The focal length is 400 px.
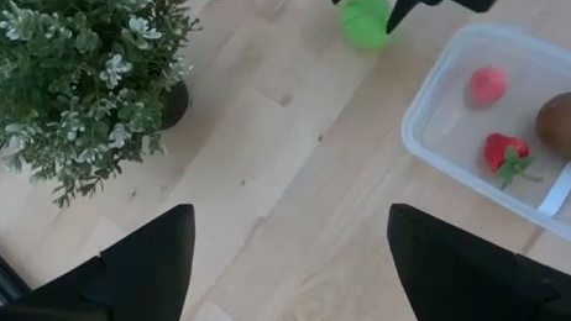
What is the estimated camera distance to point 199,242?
1.261 ft

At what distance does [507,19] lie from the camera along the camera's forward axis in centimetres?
37.0

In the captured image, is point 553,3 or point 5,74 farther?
point 553,3

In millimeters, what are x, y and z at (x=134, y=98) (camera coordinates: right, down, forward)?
(-104, -43, 265)

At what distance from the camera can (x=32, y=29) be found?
0.204 metres

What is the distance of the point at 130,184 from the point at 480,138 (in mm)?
336

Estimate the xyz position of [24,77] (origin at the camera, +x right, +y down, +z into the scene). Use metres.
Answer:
(-0.160, -0.051, 0.231)

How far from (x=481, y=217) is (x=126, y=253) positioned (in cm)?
33.8

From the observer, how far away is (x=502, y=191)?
34.6cm

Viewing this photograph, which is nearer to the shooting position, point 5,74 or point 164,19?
point 5,74

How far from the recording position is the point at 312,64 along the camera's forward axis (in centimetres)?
39.4

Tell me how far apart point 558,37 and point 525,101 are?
0.064m

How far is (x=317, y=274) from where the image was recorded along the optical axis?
362mm

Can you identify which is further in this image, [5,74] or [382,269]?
[382,269]

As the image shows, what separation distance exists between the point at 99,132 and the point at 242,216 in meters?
0.168

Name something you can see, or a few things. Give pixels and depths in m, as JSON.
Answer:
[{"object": "strawberry", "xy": [503, 154], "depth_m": 0.325}]

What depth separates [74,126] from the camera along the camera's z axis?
0.772ft

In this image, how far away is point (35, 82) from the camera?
9.30 inches
